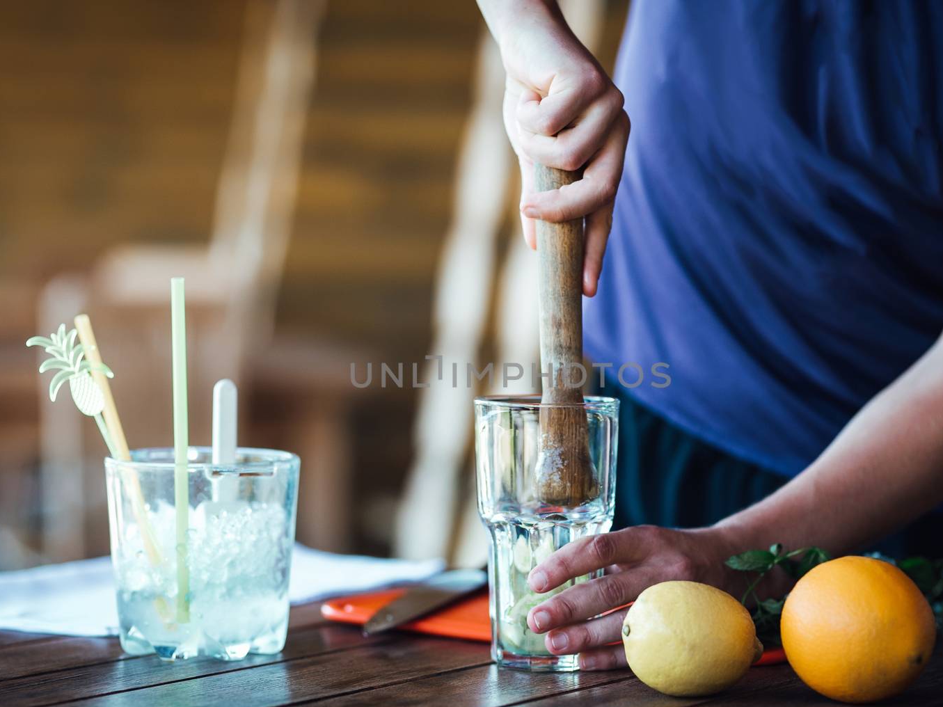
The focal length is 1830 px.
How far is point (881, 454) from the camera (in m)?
1.08
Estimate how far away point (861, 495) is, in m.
1.07
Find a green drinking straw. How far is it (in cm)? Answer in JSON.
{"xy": [179, 445], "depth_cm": 96.9}
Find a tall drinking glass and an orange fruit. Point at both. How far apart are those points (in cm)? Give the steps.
Tall drinking glass: pixel (534, 516), depth ≈ 94.6 cm
Orange fruit: pixel (857, 630), depth ≈ 88.1 cm
Gap across the image ≈ 16.2 cm
Depth gap = 94.6 - 88.1 = 6.5 cm
Total distance = √(gap across the image² + depth gap²) = √(16.2² + 6.5²) = 17.5 cm
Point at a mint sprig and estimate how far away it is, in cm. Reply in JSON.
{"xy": [925, 570], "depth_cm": 111.7}
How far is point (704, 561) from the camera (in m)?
0.98
